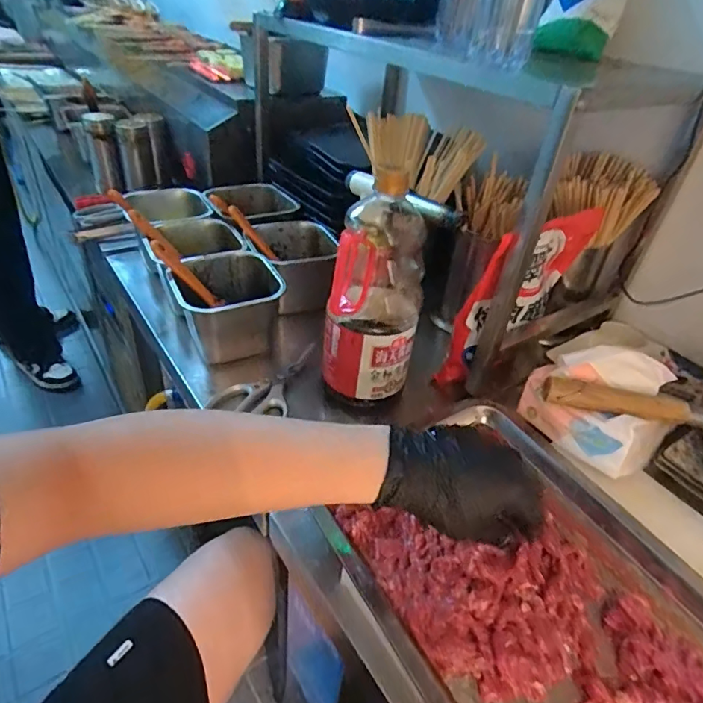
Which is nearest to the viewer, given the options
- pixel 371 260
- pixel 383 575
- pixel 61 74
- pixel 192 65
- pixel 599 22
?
pixel 383 575

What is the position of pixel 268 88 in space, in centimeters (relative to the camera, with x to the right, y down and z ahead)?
(-15.1, -47.8, 89.1)

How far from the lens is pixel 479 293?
1.864 ft

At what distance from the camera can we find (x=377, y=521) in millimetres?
447

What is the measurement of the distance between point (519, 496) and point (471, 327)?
0.269 meters

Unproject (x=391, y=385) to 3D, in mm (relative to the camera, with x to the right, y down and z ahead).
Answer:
(48, 40, 584)

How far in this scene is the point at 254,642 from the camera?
0.654 meters

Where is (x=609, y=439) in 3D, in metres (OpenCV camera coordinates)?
(0.266, 0.091, 0.507)

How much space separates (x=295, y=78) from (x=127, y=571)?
1136 millimetres

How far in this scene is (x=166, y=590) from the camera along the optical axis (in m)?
0.639

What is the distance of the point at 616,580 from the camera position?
0.436 metres

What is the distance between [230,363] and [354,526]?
30.2 centimetres

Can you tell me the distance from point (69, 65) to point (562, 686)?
2420mm

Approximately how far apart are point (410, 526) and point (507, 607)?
0.101 metres

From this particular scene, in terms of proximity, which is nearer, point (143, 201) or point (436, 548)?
point (436, 548)

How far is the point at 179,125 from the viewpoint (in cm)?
105.8

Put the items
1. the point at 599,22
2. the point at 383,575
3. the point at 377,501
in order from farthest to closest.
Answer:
1. the point at 599,22
2. the point at 383,575
3. the point at 377,501

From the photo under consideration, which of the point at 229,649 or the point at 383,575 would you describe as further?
the point at 229,649

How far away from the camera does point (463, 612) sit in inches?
14.95

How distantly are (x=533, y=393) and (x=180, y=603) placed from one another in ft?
1.684

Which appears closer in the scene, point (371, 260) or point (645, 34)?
point (371, 260)

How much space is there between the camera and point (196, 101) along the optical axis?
101.3cm

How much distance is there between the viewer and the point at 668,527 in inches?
18.79
